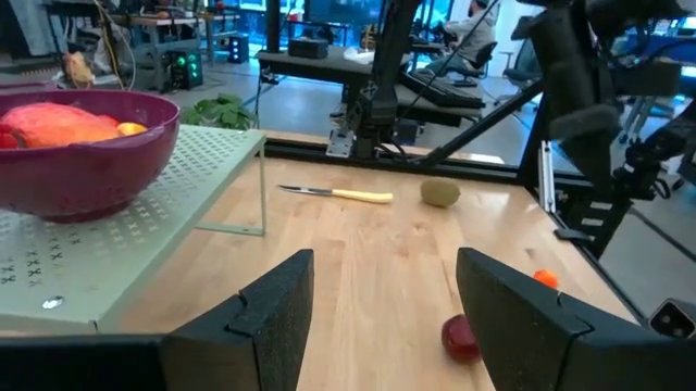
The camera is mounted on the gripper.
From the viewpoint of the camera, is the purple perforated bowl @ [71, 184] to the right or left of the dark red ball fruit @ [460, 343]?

Left.

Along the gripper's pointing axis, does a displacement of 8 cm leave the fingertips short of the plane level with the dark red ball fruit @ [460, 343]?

Yep.

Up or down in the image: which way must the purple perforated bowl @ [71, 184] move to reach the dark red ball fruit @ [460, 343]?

Down.

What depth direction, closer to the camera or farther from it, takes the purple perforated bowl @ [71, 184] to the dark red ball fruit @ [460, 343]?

Farther.

